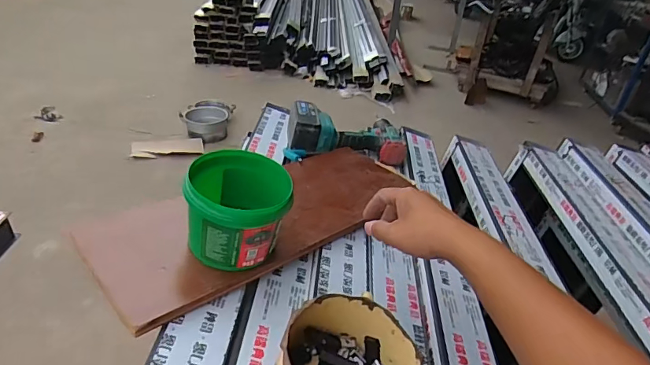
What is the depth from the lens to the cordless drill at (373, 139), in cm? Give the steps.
Opposite edges: (283, 151), (405, 156)
True size across the line of sight ≈ 25.2 cm
Apparent size = √((405 − 283)² + (156 − 151)²) = 122 px
Focal length ≈ 440 px
Distance = focal length × true size ÷ apparent size = 440 × 25.2 ÷ 122 = 90.9 cm
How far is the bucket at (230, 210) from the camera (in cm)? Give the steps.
Opposite edges: (237, 150), (237, 271)
True size across the line of sight ≈ 15.7 cm
Apparent size = 271 − 150 = 121 px
Distance = focal length × true size ÷ apparent size = 440 × 15.7 ÷ 121 = 57.1 cm
